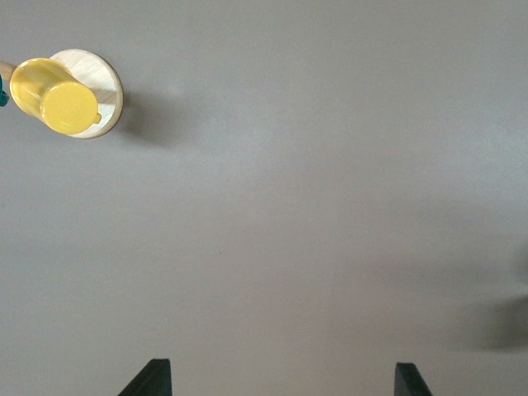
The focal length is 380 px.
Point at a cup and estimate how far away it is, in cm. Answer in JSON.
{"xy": [45, 90], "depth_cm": 43.9}
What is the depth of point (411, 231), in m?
0.617
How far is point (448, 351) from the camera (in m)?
0.652
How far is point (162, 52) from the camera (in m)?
0.580
